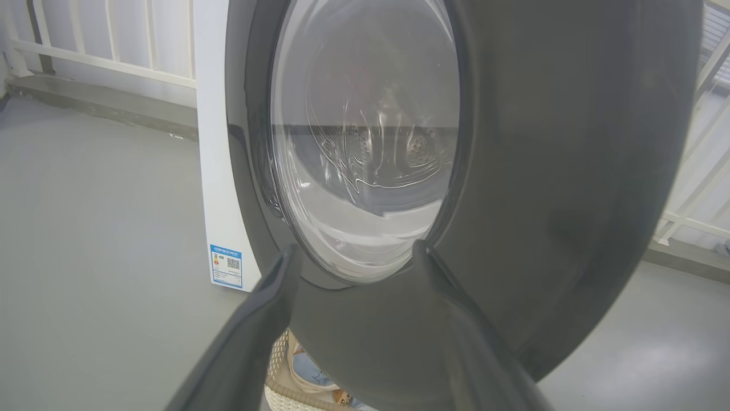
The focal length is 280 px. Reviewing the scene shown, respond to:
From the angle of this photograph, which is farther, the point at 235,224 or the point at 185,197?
the point at 185,197

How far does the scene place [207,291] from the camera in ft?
2.136

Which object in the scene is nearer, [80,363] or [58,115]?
[80,363]

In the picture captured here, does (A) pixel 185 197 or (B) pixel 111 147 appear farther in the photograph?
(B) pixel 111 147

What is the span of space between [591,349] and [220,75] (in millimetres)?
1104

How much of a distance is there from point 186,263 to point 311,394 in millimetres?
473

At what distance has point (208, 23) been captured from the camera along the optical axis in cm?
38.0

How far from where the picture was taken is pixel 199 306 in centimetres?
61.4

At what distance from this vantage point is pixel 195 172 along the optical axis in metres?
1.094

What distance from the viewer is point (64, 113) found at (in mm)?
1267

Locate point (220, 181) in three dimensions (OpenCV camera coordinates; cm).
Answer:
(-26.2, -7.0, 50.3)

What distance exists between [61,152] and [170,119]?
17.09 inches

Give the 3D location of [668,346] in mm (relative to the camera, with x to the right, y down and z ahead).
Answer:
(989, 412, 865)

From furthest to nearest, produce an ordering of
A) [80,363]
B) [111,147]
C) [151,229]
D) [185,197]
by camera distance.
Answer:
[111,147] > [185,197] > [151,229] > [80,363]

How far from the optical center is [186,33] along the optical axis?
111.5cm

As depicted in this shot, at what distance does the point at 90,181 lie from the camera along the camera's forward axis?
2.935 ft

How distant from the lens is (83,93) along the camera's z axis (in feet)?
4.234

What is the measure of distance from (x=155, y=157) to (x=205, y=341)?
0.933 metres

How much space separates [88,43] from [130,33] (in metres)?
0.235

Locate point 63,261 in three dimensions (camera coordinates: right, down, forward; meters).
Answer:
(-0.711, 0.095, 0.622)

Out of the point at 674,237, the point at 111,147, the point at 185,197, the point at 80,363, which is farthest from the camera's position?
the point at 674,237

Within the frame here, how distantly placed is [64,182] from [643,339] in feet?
6.349

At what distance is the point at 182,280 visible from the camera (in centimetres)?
66.0
